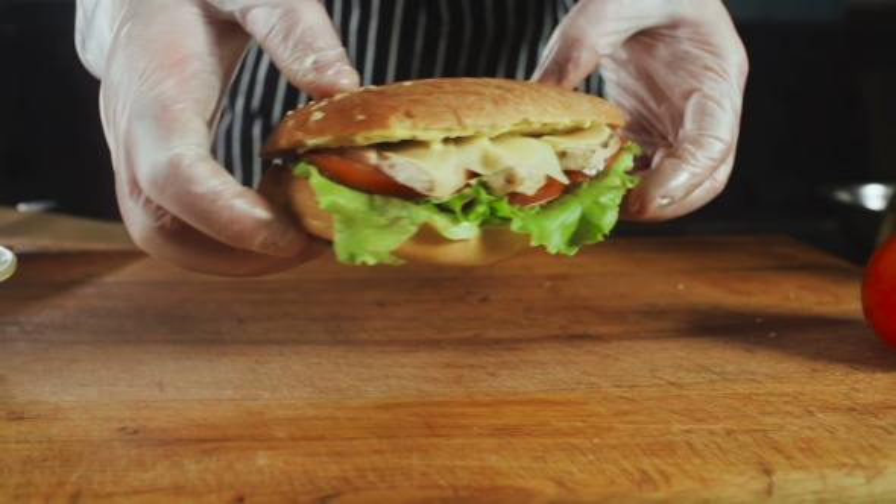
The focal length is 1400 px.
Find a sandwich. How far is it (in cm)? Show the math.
Position in the image: (454, 169)
Endpoints: (263, 157), (630, 169)
Span in the image = √((630 - 263)² + (169 - 157)²) = 367 px
Actual span ≈ 12.8 cm
Depth = focal length · actual span / span in the image = 1400 · 12.8 / 367 = 48.8 cm
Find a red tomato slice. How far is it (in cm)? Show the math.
Position in the image: (558, 185)
Endpoints: (511, 204), (627, 141)
Span in the image = √((627 - 511)² + (204 - 141)²) = 132 px
Actual span ≈ 4.8 cm
Depth = focal length · actual span / span in the image = 1400 · 4.8 / 132 = 50.9 cm
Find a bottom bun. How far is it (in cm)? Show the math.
Position in the image: (416, 243)
Endpoints: (292, 207), (532, 249)
Span in the image = √((532 - 292)² + (249 - 207)²) = 244 px
Actual span ≈ 8.7 cm
Depth = focal length · actual span / span in the image = 1400 · 8.7 / 244 = 49.9 cm
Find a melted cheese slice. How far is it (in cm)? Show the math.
Position in the image: (489, 160)
Endpoints: (383, 169), (608, 154)
Span in the image = √((608 - 383)² + (169 - 154)²) = 225 px
Actual span ≈ 7.8 cm
Depth = focal length · actual span / span in the image = 1400 · 7.8 / 225 = 48.5 cm
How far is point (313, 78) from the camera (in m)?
0.492
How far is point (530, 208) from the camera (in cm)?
50.0
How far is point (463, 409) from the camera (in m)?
0.484
